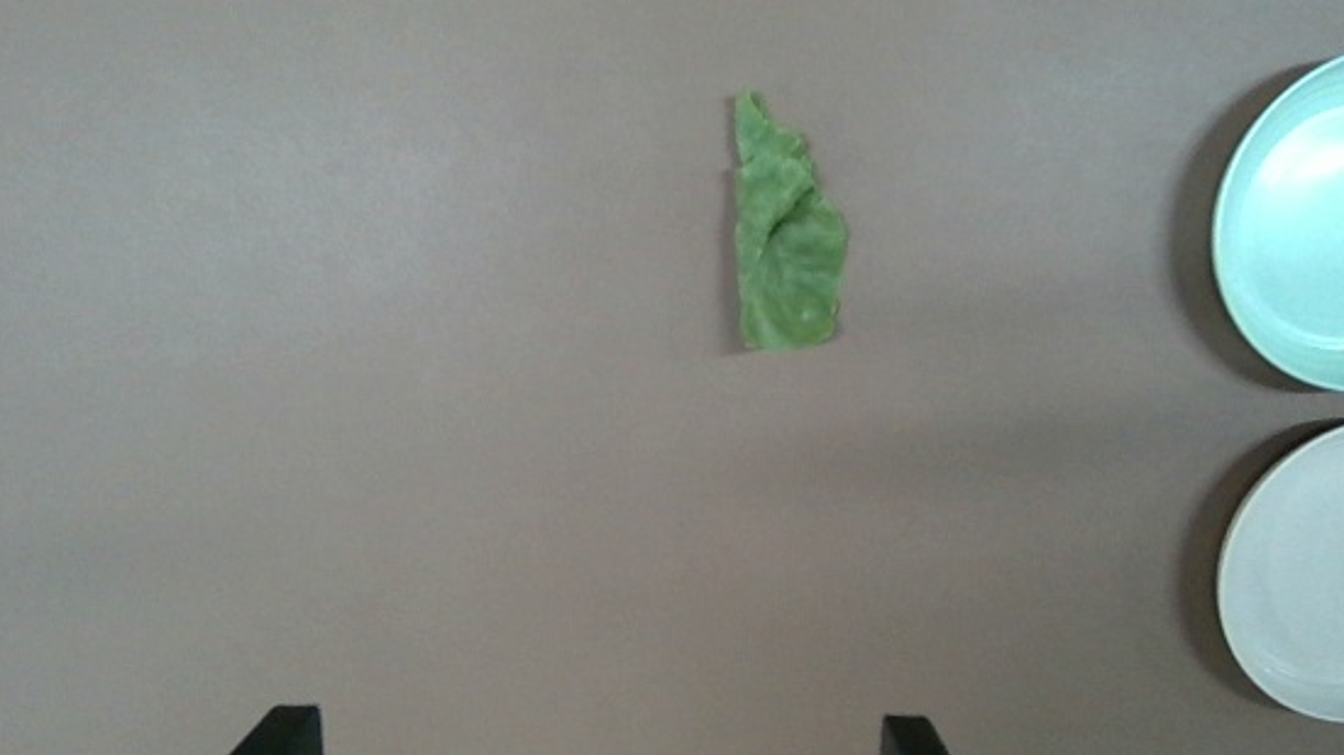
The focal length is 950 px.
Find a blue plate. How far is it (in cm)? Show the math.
Location: (1325, 211)
Edge pixels: (1324, 64), (1324, 387)
Size in pixels = 387 - 64 = 323 px
Physical size ≈ 18.6 cm
Distance = focal length * physical size / size in pixels = 950 * 18.6 / 323 = 54.7 cm
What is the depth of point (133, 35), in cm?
53.6
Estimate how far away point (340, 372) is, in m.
0.570
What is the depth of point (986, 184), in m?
0.560
